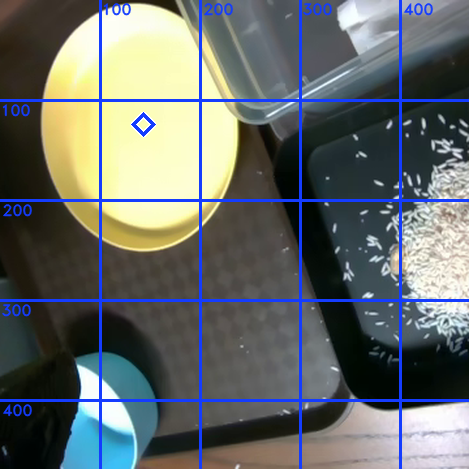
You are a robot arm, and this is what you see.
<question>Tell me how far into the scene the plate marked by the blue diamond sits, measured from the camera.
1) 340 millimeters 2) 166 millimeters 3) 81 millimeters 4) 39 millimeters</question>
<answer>1</answer>
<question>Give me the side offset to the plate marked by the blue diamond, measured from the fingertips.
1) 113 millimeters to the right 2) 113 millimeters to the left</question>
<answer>2</answer>
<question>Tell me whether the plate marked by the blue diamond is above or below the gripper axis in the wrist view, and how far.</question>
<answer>10 millimeters up</answer>
